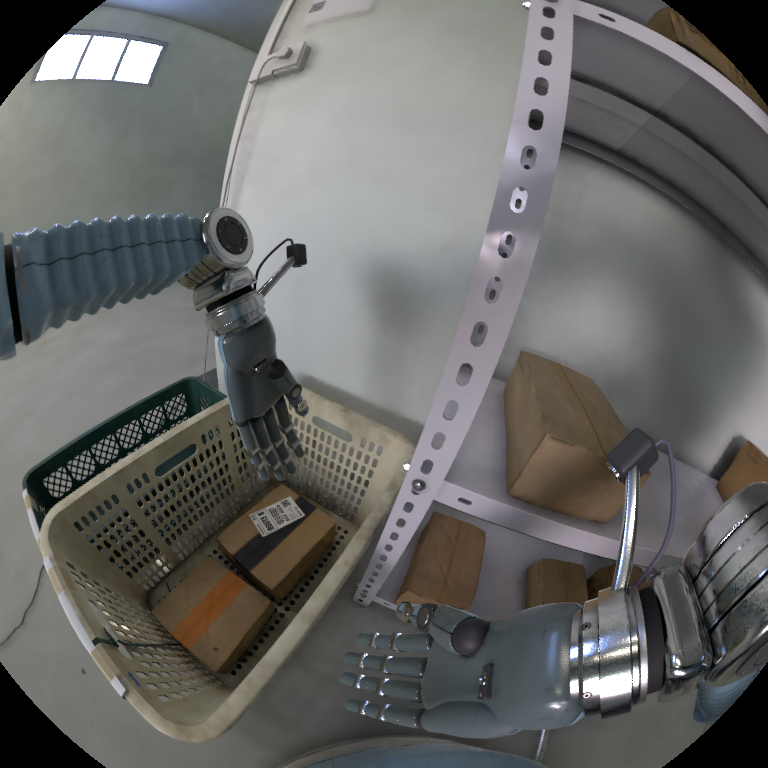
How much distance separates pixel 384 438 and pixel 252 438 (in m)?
0.288

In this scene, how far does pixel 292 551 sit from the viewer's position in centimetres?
46.1

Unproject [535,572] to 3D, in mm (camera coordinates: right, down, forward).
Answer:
(339, 422, 479)

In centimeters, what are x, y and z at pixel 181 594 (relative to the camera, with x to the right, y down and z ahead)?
(-37.1, 38.6, 32.7)

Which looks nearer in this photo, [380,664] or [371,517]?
[380,664]

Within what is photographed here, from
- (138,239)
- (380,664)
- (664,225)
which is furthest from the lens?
(664,225)

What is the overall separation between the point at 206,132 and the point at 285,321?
10.795ft

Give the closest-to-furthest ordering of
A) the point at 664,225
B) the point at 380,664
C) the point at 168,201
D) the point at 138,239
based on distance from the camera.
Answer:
1. the point at 138,239
2. the point at 380,664
3. the point at 664,225
4. the point at 168,201

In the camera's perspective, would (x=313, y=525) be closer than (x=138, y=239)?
No

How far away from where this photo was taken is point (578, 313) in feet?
1.367

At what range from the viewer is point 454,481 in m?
0.264

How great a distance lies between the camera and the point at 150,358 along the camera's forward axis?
3.493 feet

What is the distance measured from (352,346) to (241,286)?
40.4cm

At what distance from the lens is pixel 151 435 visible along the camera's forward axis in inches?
23.94

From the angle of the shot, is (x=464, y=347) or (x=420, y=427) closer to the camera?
(x=464, y=347)

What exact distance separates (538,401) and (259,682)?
411mm

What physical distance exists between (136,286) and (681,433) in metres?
0.889

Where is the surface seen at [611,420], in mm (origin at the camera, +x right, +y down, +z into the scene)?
(279, 45, 271)

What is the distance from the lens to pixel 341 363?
65.9cm

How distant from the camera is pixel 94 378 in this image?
2.685 feet

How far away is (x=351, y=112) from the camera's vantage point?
40.4 cm

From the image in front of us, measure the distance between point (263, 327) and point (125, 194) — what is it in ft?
10.208

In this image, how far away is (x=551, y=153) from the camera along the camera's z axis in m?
0.122
